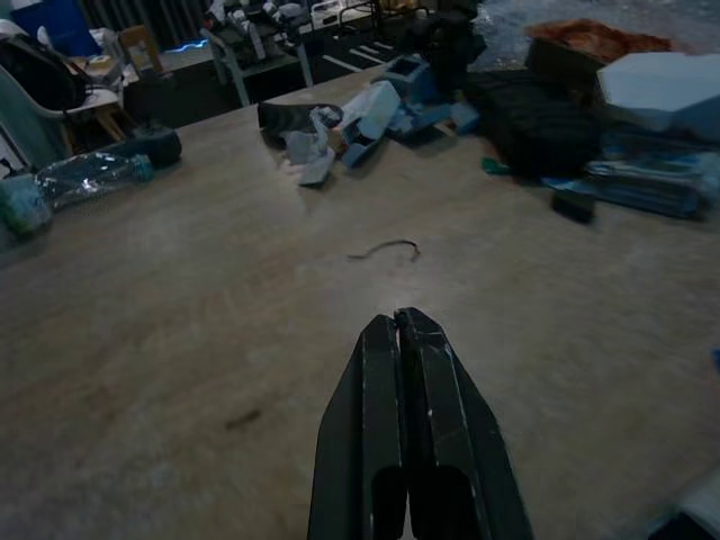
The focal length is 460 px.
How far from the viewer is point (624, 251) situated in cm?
28.4

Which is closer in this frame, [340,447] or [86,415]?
[340,447]

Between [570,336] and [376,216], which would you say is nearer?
[570,336]

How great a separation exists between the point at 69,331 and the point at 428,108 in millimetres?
416

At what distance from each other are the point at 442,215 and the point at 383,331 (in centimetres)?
26.8

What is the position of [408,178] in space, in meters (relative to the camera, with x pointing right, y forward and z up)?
(0.040, 0.406, 0.078)

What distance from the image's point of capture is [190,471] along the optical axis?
21.5 centimetres

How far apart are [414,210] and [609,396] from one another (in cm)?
19.7

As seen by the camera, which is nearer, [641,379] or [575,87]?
[641,379]

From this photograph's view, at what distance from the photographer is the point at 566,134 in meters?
0.347

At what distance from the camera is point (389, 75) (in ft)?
1.756

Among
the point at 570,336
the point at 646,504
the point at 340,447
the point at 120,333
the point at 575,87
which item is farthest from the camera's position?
the point at 575,87

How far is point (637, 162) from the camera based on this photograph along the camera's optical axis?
1.092ft

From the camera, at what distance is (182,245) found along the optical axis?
14.96 inches

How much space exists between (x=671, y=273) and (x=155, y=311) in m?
0.322

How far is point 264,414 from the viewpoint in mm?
234

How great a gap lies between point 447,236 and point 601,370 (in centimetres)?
13.9

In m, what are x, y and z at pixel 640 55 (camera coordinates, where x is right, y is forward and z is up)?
(0.222, 0.370, 0.170)

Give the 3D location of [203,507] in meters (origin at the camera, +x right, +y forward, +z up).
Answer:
(-0.070, 0.201, -0.105)

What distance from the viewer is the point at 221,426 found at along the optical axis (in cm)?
23.2

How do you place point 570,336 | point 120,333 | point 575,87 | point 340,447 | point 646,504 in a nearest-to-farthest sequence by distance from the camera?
point 340,447, point 646,504, point 570,336, point 120,333, point 575,87

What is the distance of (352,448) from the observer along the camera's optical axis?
0.231ft

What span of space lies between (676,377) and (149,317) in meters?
0.305
